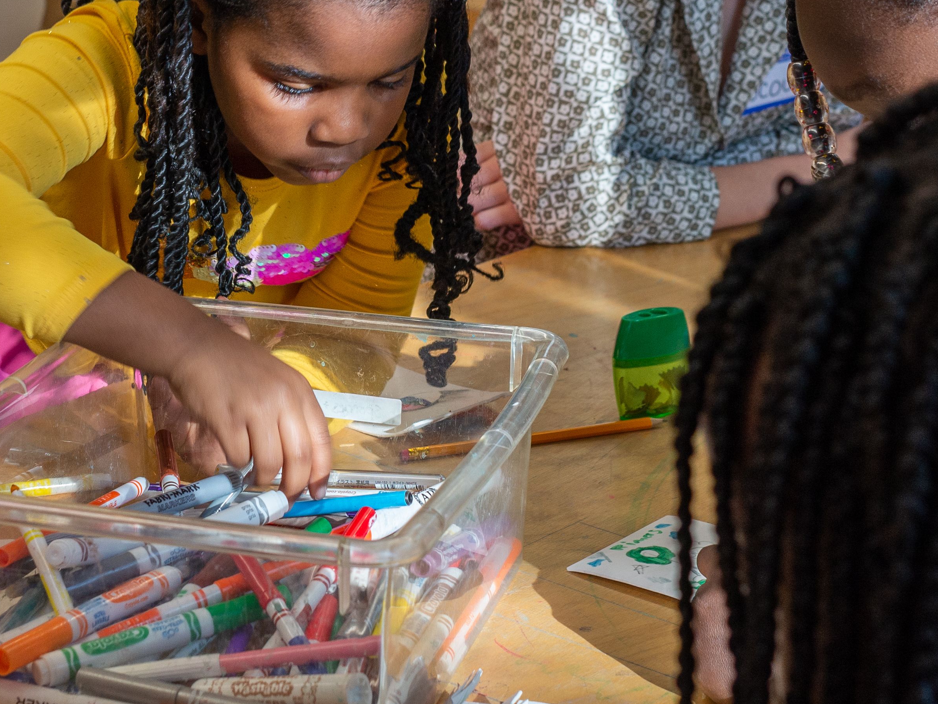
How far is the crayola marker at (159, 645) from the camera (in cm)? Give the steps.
Edge pixels: (29, 676), (259, 606)
True size across the line of sight ≈ 11.3 cm
Apparent size = √((259 - 29)² + (676 - 606)²) = 240 px
Focal length ≈ 1800 px
Distance from the camera = focal length × true size / apparent size = 1800 × 11.3 / 240 = 84.8 cm
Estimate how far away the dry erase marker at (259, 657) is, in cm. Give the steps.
Edge pixels: (116, 672), (380, 642)
True size across the line of sight ≈ 12.3 cm
Apparent size = √((380 - 116)² + (672 - 642)²) = 266 px
Distance from the camera = focal length × true size / apparent size = 1800 × 12.3 / 266 = 83.2 cm
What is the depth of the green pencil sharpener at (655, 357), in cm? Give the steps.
Edge pixels: (650, 307), (650, 417)
True size across the line of sight ≈ 7.8 cm
Apparent size = 417 - 307 = 110 px
Distance from the camera = focal length × true size / apparent size = 1800 × 7.8 / 110 = 127.6 cm
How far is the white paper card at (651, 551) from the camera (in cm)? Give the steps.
Edge pixels: (567, 570), (714, 527)
True size across the line of sight ≈ 9.1 cm
Apparent size = √((714 - 567)² + (570 - 527)²) = 153 px
Distance from the camera = focal length × true size / apparent size = 1800 × 9.1 / 153 = 107.1 cm
